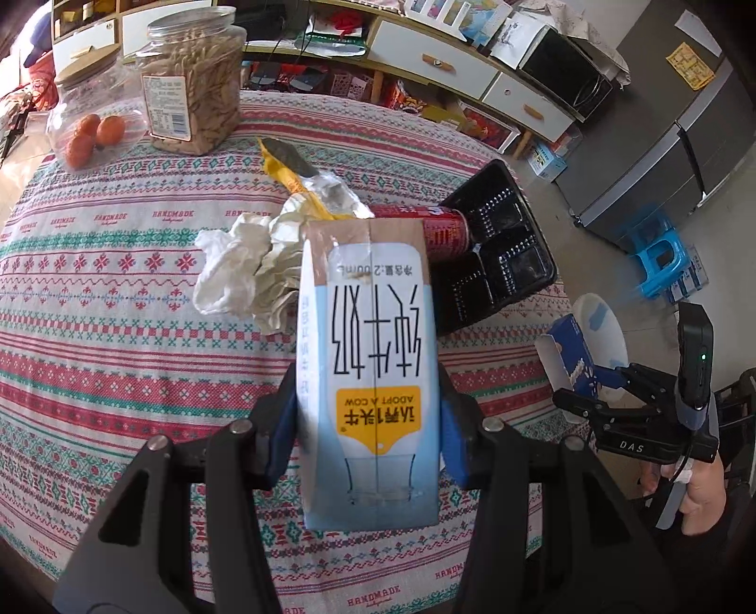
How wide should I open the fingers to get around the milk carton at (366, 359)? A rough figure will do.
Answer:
5 cm
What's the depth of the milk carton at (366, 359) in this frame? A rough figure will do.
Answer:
10 cm
